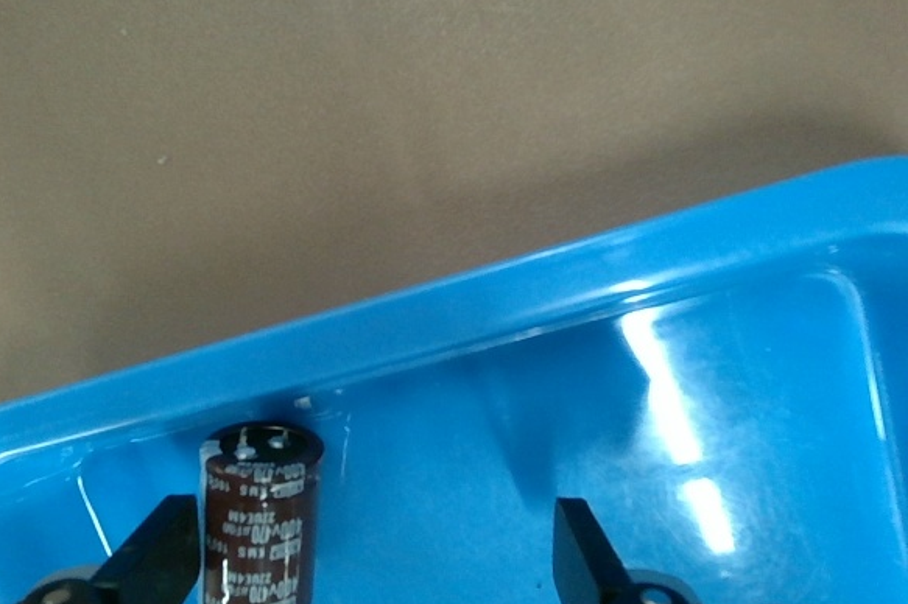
| the dark brown cylindrical capacitor @ x=259, y=466 left-right relation to gripper | left |
| sensor-to-dark brown cylindrical capacitor @ x=259, y=466 distance | 0.138 m |
